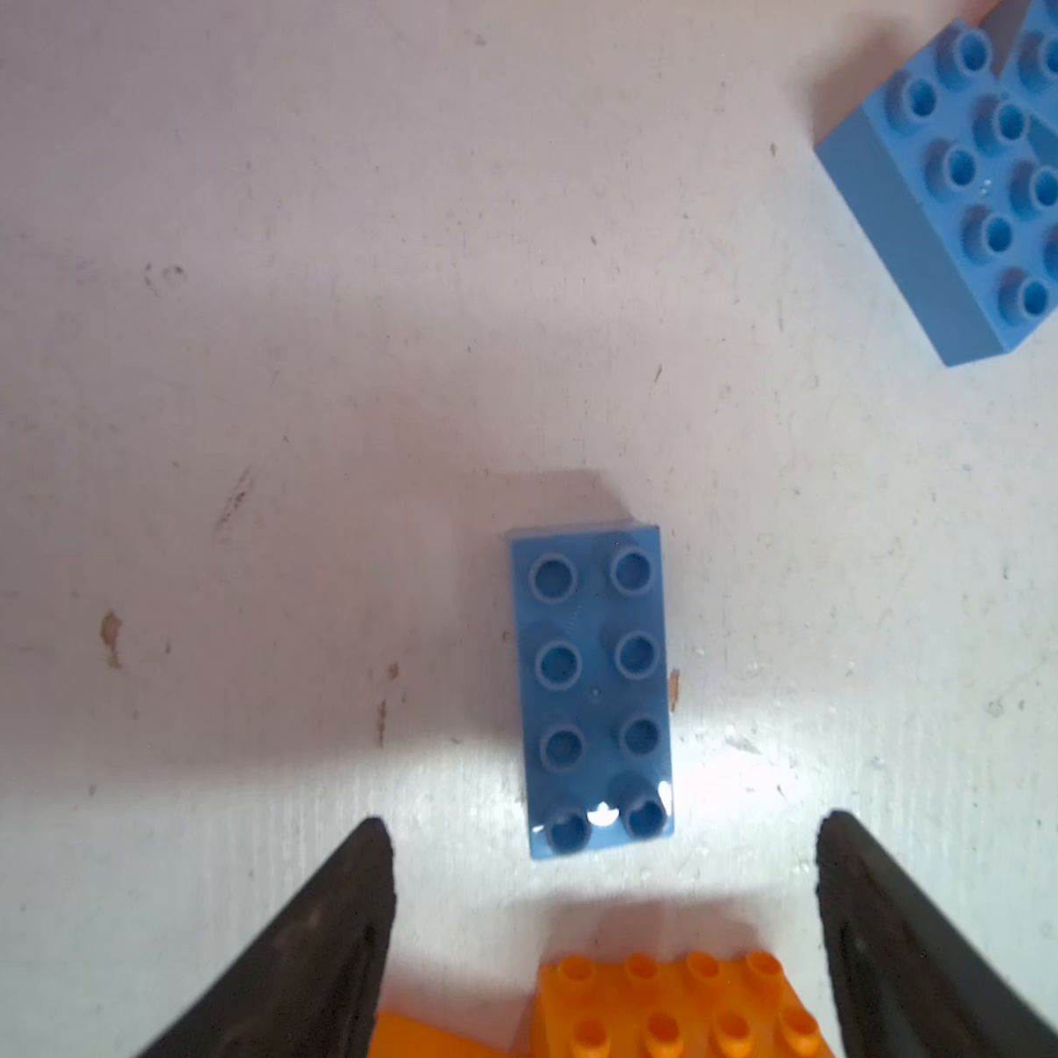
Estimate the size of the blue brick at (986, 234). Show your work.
Physical span ≈ 6.1 cm
Edge pixels: (891, 78), (1039, 322)
Span in pixels = sqrt((1039 - 891)^2 + (322 - 78)^2) = 285 px
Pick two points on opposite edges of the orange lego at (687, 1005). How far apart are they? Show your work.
Physical span ≈ 6.3 cm
Edge pixels: (535, 1005), (800, 1005)
Span in pixels = 800 - 535 = 265 px
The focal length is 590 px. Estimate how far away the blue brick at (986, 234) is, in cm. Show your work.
Depth = focal length * physical span / span in pixels = 590 * 6.1 / 285 = 12.6 cm
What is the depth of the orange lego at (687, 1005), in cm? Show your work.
Depth = focal length * physical span / span in pixels = 590 * 6.3 / 265 = 14.0 cm
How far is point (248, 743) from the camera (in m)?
0.13
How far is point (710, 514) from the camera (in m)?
0.15
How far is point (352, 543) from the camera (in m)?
0.13
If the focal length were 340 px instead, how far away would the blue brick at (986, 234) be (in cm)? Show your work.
Depth = focal length * physical span / span in pixels = 340 * 6.1 / 285 = 7.3 cm
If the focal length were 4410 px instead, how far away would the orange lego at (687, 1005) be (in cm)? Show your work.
Depth = focal length * physical span / span in pixels = 4410 * 6.3 / 265 = 104.8 cm
